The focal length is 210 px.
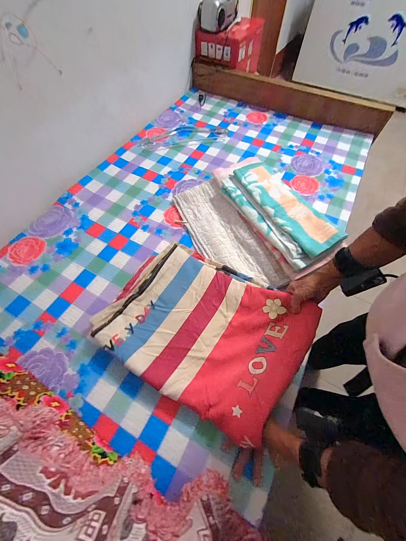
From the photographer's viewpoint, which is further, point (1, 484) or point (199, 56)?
point (199, 56)

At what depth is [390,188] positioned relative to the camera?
1.944m

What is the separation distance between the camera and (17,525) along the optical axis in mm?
225

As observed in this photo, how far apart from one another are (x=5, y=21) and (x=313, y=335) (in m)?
1.044

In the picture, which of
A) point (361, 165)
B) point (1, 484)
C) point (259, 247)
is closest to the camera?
point (1, 484)

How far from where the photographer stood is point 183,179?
0.881m

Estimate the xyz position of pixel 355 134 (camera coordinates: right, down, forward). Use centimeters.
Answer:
(71.3, -63.9, 99.4)

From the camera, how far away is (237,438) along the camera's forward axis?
1.406 ft

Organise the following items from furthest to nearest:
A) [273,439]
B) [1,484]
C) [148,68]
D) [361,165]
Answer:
[148,68] → [361,165] → [273,439] → [1,484]

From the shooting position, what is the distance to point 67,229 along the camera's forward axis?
29.45 inches

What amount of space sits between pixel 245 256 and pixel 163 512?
1.929 ft

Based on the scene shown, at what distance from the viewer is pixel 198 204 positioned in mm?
783

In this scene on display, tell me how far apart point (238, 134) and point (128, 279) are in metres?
0.863

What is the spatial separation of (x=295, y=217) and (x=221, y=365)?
0.482 m

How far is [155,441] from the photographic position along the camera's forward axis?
479 millimetres

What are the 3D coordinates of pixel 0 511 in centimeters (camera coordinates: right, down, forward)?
(-21.9, 26.1, 23.0)

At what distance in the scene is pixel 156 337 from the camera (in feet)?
1.821

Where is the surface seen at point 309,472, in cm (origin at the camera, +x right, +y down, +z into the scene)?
(17.0, 32.4, 34.0)

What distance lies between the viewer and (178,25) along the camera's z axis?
2.796ft

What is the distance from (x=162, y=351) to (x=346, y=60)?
2.857 metres

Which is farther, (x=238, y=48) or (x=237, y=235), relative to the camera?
(x=238, y=48)

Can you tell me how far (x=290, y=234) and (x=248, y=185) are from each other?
229mm

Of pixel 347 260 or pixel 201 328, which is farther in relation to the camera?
pixel 201 328
